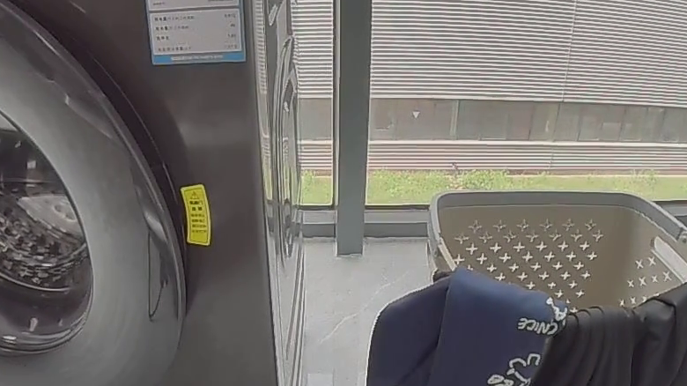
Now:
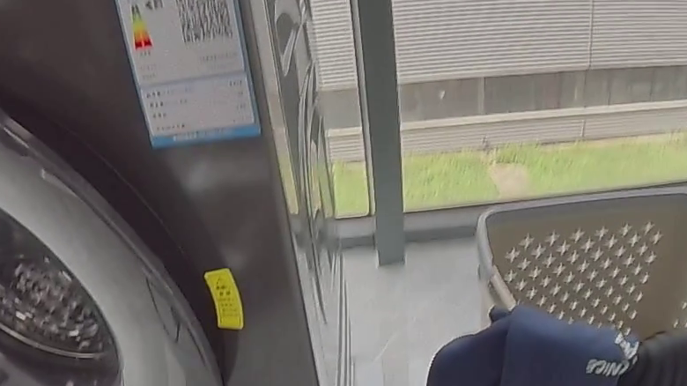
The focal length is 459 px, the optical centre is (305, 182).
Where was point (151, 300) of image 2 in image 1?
[133, 199]
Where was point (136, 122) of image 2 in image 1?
[142, 42]
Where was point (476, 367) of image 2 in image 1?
[417, 325]
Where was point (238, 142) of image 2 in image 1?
[226, 66]
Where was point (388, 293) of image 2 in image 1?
[344, 279]
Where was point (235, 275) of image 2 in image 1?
[208, 191]
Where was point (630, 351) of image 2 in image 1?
[559, 313]
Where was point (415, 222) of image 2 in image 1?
[375, 216]
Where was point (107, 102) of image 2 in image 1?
[118, 23]
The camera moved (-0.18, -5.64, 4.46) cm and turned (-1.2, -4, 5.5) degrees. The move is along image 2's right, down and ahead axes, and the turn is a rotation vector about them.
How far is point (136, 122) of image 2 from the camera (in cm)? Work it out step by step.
In image 1: (142, 42)
Lens distortion: too large to triangulate
Estimated depth: about 26.0 cm
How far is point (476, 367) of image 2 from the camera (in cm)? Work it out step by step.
In image 1: (417, 325)
Lens distortion: too large to triangulate
Estimated depth: about 43.8 cm
